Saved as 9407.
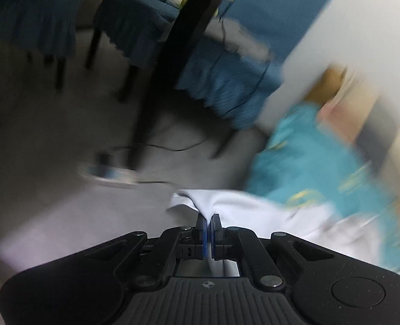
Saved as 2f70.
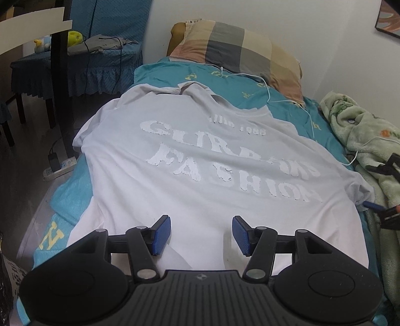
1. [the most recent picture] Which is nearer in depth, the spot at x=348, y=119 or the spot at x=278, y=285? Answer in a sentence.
I'd say the spot at x=278, y=285.
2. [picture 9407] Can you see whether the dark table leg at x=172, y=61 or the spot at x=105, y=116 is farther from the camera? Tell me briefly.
The spot at x=105, y=116, by depth.
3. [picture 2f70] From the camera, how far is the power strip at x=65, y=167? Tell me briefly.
Roughly 657 mm from the viewpoint.
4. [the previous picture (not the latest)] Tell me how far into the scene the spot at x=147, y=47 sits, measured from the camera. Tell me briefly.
667 mm, roughly.
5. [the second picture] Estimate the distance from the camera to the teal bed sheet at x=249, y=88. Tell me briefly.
Roughly 670 mm.
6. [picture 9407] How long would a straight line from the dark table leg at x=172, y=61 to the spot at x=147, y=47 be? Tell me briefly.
Roughly 335 mm in a straight line.
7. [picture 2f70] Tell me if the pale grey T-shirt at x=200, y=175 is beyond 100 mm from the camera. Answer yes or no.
Yes.
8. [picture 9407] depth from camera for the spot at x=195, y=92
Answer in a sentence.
I'd say 738 mm.
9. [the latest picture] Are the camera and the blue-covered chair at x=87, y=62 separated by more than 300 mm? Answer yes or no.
Yes.
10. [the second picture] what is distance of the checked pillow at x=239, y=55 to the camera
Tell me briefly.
Somewhere near 793 mm.
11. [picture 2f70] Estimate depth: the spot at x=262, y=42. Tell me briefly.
827 mm.
